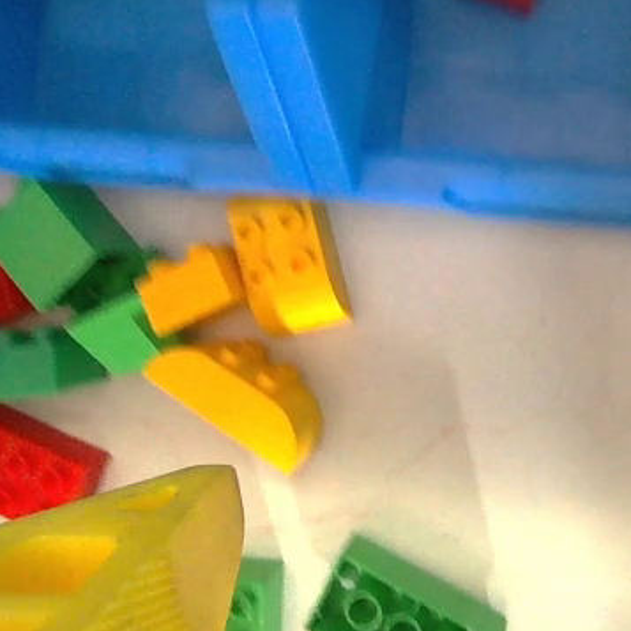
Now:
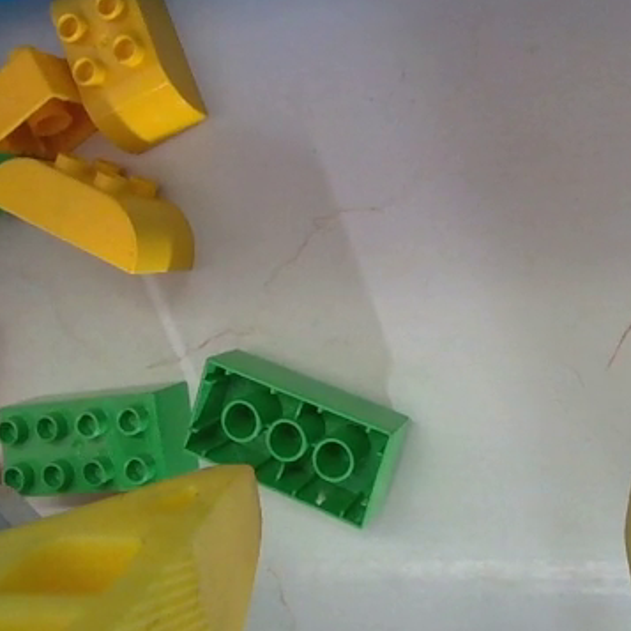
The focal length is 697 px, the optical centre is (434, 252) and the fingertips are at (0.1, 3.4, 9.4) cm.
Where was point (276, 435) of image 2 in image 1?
[394, 629]
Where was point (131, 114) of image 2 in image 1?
[286, 307]
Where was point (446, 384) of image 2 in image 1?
[542, 593]
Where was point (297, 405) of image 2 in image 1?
[413, 600]
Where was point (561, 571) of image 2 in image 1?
out of view
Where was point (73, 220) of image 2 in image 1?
[235, 415]
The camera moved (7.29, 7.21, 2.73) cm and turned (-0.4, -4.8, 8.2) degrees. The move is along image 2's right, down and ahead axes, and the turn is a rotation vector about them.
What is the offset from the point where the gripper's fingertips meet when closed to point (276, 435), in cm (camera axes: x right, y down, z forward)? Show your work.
In image 1: (394, 629)
Lens distortion: small
Corrected for the turn = (394, 629) rotated by (0.4, 4.8, -8.2) degrees = (506, 621)
Shift in x = 506 - 276 = 230 px
Pixels from centre = 506 - 434 = 72 px
Depth = (focal length * move right - pixels from centre * move ahead) / shift = (697 * 7.29 - 72 * 2.73) / 230 = (5081.13 - 196.56) / 230 = 4884.57 / 230 = 21.2 cm
Right of the camera = (x - centre x) * depth / focal length = (276 - 434) * 21.2 / 697 = -4.8 cm
Down from the camera = (y - centre y) * depth / focal length = (435 - 252) * 21.2 / 697 = 5.6 cm
From the fingertips = (right, down, depth) - fingertips = (-4.8, 5.6, 21.2) - (0.1, 3.4, 9.4) = (-4.9, 2.2, 11.8) cm
Is that point where the fingertips would close? no
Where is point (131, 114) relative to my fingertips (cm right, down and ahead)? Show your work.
In image 1: (286, 307)
Lens distortion: small
Corrected for the turn = (286, 307) rotated by (0.4, 4.8, -8.2) degrees = (355, 318)
Shift in x = 355 - 131 = 224 px
Pixels from centre = 355 - 434 = -79 px
Depth = (focal length * move right - pixels from centre * move ahead) / shift = (697 * 7.29 - (-79) * 2.73) / 224 = (5081.13 - (-215.67)) / 224 = 5296.8 / 224 = 23.6 cm
Right of the camera = (x - centre x) * depth / focal length = (131 - 434) * 23.6 / 697 = -10.3 cm
Down from the camera = (y - centre y) * depth / focal length = (114 - 252) * 23.6 / 697 = -4.7 cm
From the fingertips = (right, down, depth) - fingertips = (-10.3, -4.7, 23.6) - (0.1, 3.4, 9.4) = (-10.4, -8.1, 14.2) cm
Is that point where the fingertips would close? no
